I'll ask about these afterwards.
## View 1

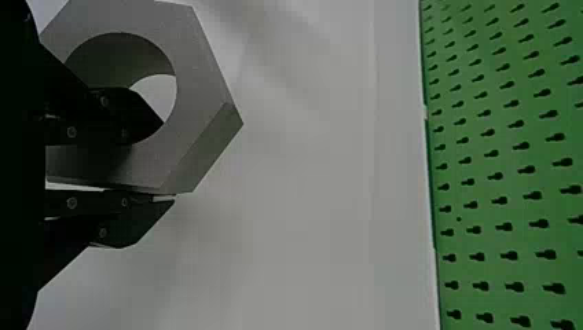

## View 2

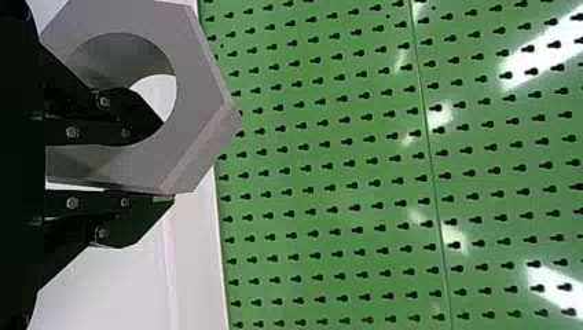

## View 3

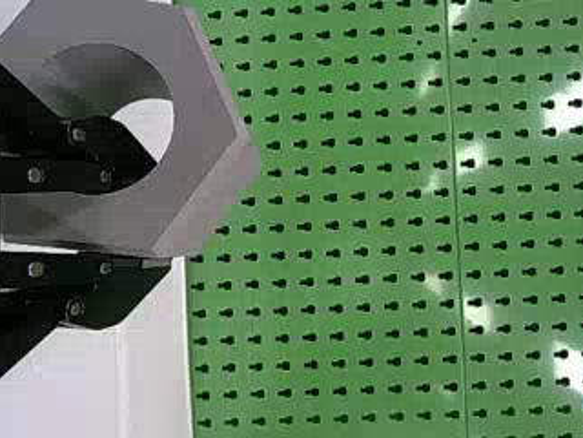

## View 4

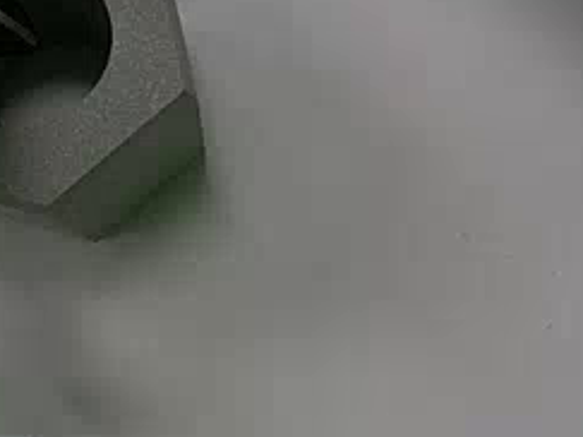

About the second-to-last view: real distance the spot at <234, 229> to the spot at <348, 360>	33.0 cm
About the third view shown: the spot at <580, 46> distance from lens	69.5 cm
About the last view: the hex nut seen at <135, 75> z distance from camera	14.2 cm
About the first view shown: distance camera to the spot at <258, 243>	36.1 cm
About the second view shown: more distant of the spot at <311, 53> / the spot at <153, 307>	the spot at <311, 53>
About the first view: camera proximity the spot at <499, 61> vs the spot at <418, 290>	the spot at <418, 290>
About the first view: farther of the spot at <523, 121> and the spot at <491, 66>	the spot at <491, 66>
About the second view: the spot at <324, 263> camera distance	70.2 cm
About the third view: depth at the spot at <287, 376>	74.2 cm
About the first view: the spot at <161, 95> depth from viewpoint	32.5 cm
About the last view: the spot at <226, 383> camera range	18.4 cm
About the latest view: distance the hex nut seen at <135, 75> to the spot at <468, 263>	13.4 cm
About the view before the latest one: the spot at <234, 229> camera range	76.6 cm
